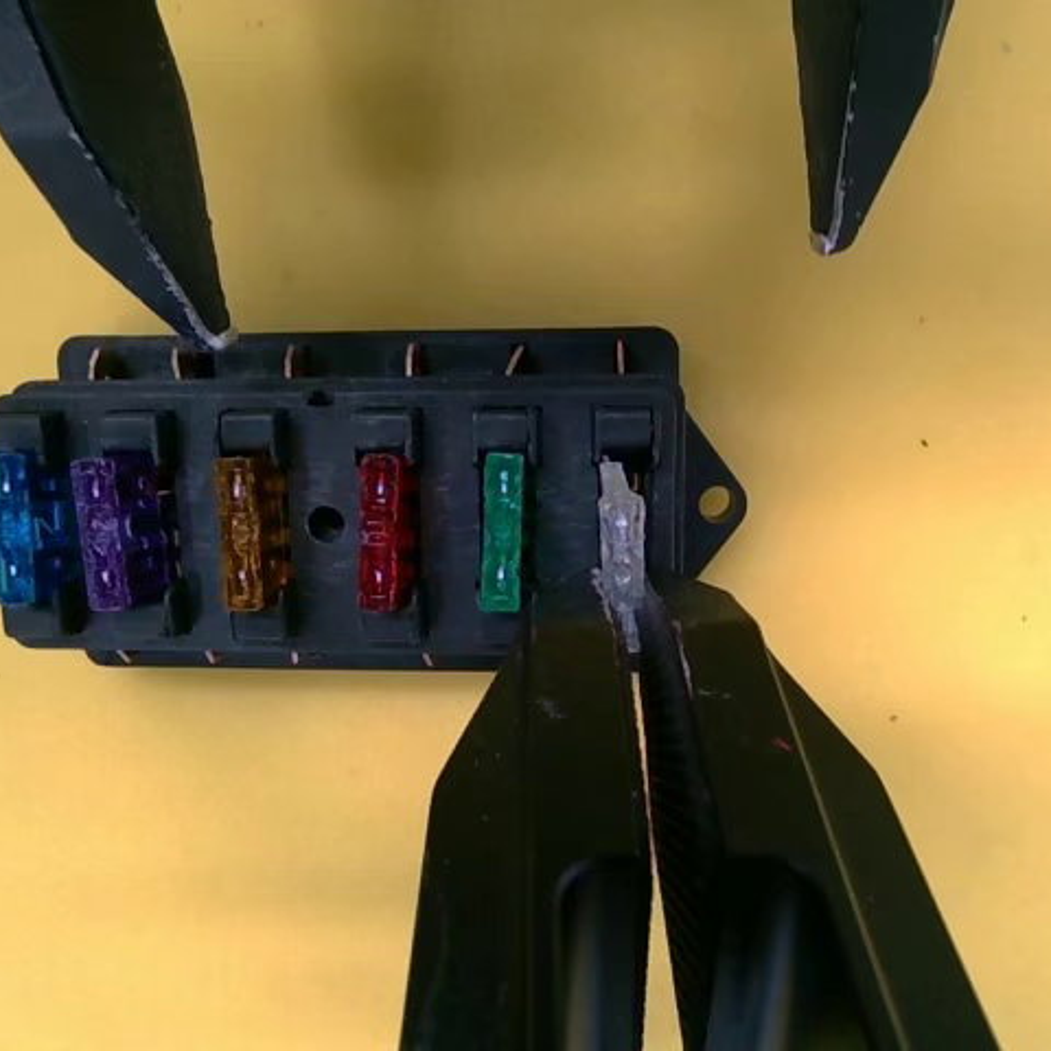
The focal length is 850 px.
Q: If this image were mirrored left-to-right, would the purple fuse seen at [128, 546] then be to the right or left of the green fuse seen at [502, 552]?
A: Right
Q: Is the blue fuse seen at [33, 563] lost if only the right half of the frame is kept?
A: Yes
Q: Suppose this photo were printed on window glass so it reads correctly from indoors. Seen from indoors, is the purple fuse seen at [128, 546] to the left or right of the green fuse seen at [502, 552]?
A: Left
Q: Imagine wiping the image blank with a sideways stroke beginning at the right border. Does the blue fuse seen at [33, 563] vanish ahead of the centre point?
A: No
